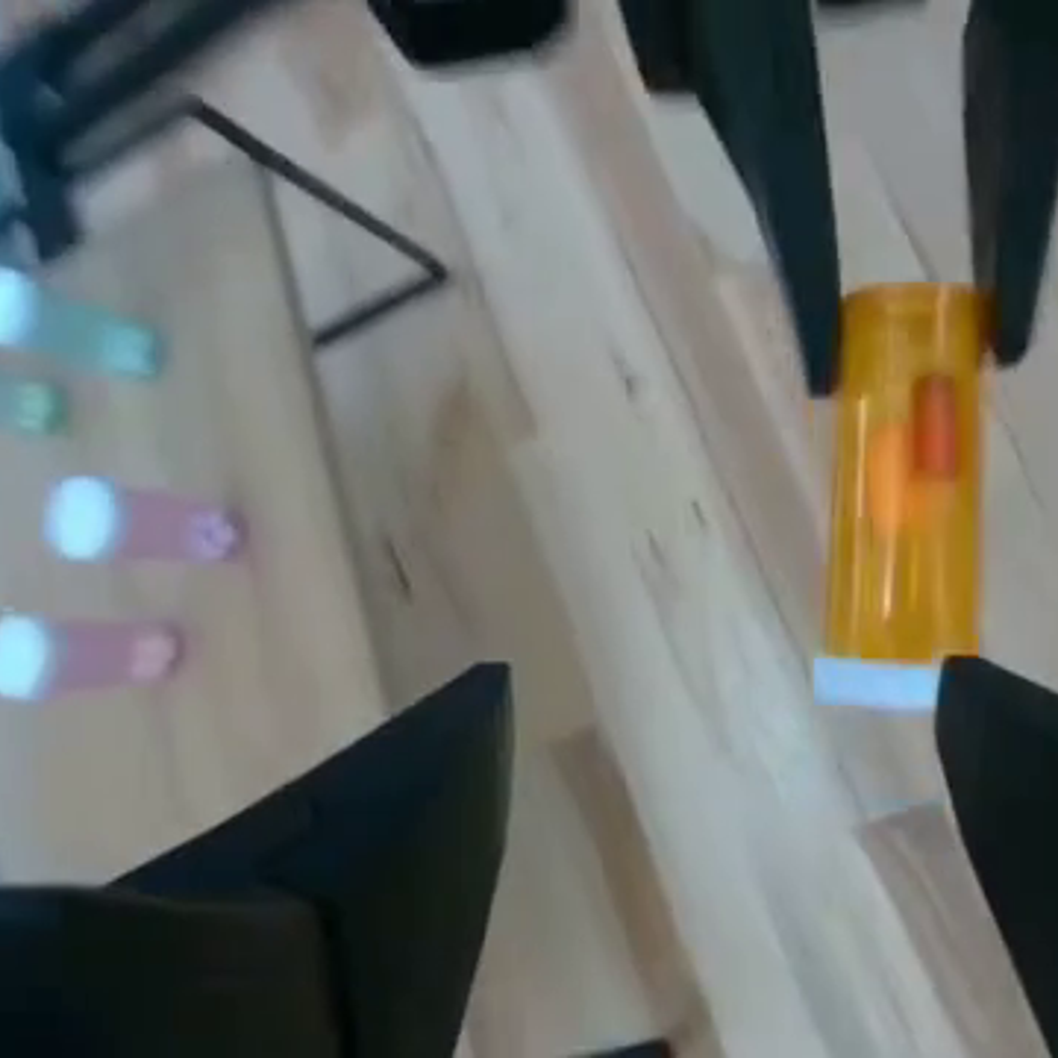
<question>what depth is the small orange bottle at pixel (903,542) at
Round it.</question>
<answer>Around 0.13 m</answer>
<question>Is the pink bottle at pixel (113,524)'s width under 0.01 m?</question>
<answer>Nope</answer>
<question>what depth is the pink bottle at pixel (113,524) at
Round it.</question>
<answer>Around 0.30 m</answer>
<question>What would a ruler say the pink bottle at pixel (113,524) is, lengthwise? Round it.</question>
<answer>Around 0.07 m</answer>
